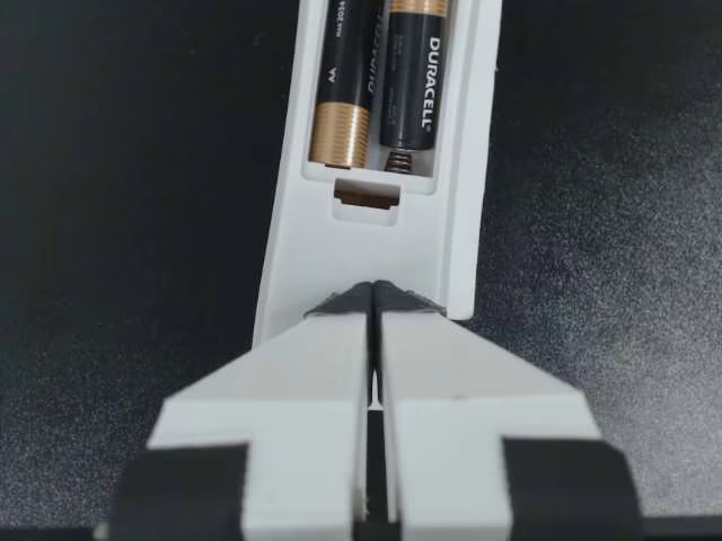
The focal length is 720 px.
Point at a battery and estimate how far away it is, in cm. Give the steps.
Location: (352, 38)
Edge pixels: (318, 78), (374, 85)
Apparent size = sqrt((374 - 318)^2 + (85 - 78)^2) = 56 px
Real size: about 1.4 cm
Depth = focal length * real size / apparent size = 720 * 1.4 / 56 = 18.0 cm
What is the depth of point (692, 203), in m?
0.208
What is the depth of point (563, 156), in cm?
20.7
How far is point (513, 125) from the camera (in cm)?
20.7
